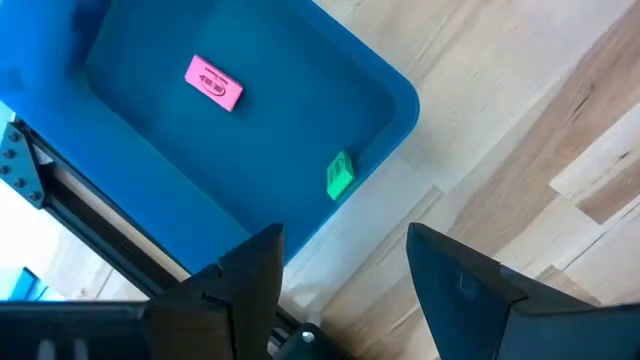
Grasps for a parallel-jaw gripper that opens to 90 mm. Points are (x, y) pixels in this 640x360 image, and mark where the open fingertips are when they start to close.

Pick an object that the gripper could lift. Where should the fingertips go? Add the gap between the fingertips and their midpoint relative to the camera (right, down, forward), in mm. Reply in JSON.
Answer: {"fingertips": [[207, 107], [229, 58]], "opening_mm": 43, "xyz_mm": [-82, -79, 255]}

